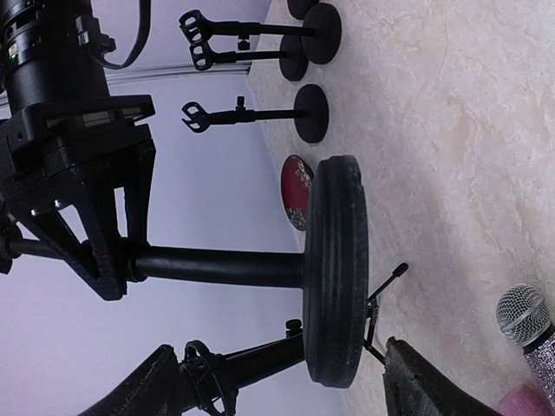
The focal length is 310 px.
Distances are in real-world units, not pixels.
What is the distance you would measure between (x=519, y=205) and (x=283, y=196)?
0.534 m

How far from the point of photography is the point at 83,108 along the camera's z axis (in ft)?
0.361

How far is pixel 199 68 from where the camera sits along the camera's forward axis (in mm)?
508

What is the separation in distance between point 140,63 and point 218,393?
2.899 feet

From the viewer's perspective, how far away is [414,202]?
0.359 m

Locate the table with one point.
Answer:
(451, 130)

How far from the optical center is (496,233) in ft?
0.821

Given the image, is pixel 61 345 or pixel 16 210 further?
pixel 61 345

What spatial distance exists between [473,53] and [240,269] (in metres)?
0.293

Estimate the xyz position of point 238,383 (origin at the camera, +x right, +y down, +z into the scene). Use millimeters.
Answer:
(-41, 180, 278)

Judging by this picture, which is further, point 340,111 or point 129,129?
point 340,111

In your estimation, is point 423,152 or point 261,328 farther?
point 261,328

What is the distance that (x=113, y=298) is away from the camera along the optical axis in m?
0.146

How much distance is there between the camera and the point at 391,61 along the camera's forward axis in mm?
344

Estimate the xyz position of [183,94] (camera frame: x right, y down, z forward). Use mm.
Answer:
(-279, -336, 829)

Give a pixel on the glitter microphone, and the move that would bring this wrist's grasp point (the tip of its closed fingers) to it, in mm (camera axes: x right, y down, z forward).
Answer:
(525,314), offset (202, 36, 90)

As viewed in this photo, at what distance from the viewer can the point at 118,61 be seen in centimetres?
74.7

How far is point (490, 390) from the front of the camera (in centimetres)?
25.2

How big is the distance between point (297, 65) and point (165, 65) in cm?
50.4

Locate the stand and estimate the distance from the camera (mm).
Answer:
[337, 269], 93 mm
